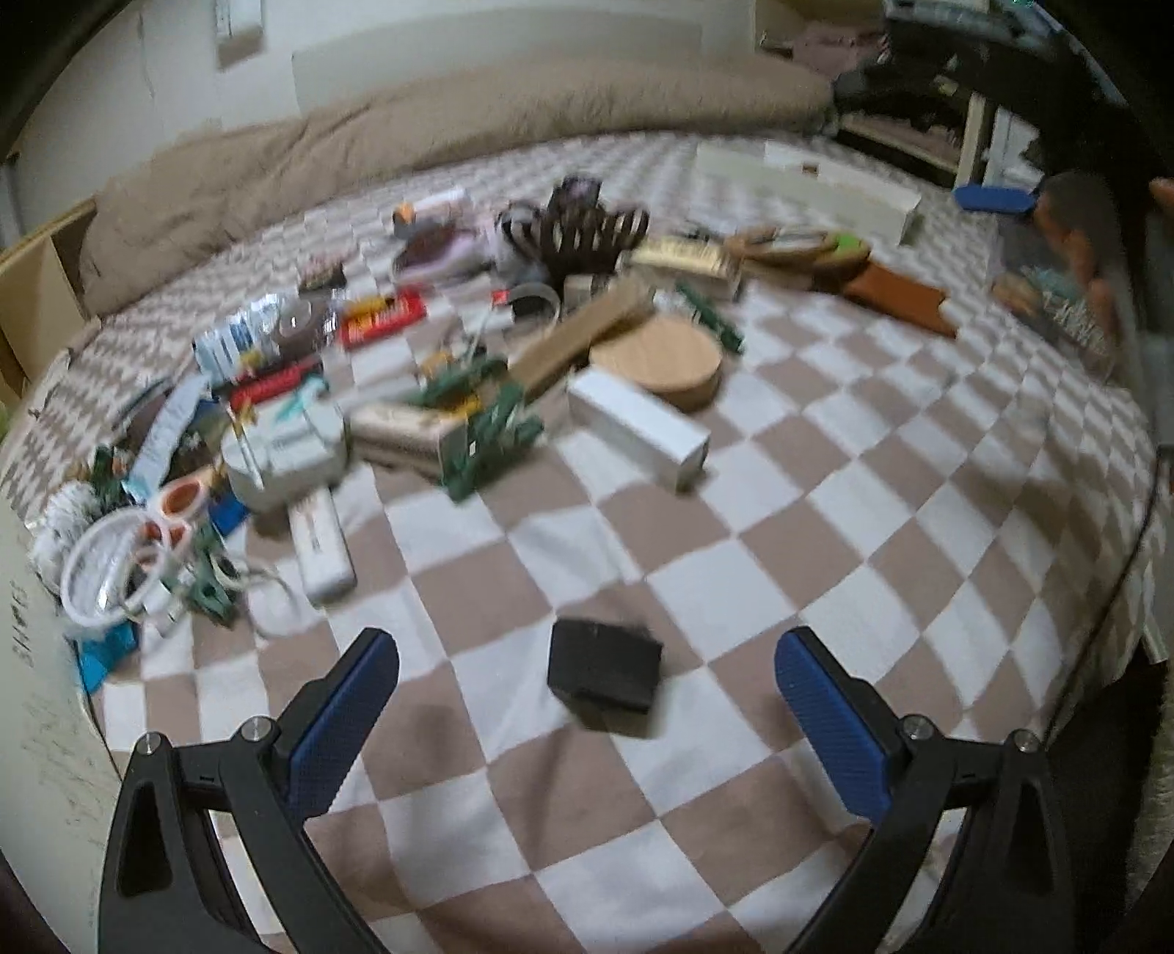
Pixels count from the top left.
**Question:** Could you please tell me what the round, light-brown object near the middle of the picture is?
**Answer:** It is a round disc that looks like it is made of wood.

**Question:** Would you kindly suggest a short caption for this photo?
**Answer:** Gripper above a cluttered checkered cloth

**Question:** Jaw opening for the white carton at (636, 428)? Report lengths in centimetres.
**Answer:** 2.6 centimetres or so.

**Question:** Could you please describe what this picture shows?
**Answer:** A gripper with two blue-padded fingers reaches over a checkered cloth on which many small household items are scattered, with a rolled tan blanket or cushion behind them.

